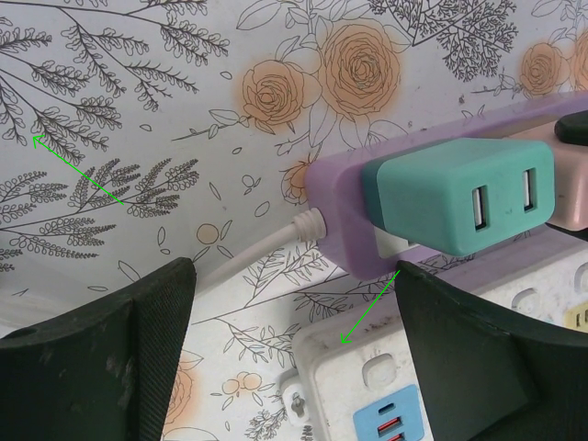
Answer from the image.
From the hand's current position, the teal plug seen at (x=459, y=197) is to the right.
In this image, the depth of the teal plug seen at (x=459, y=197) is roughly 9.5 centimetres.
